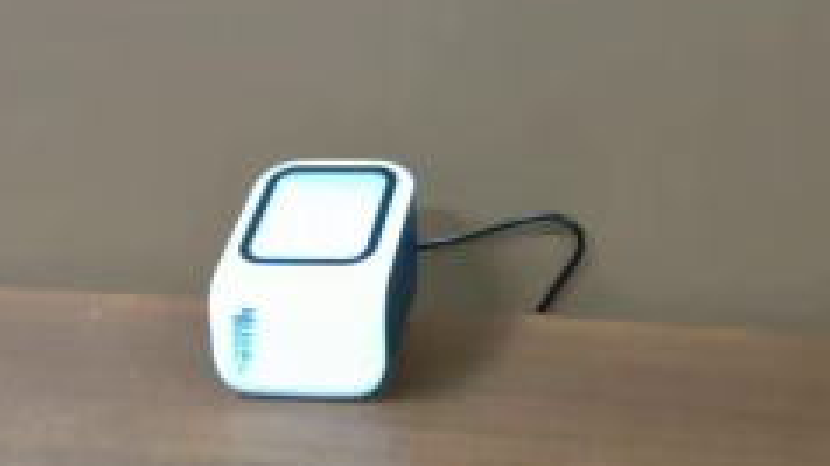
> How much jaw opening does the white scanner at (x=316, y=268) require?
10.0 centimeters
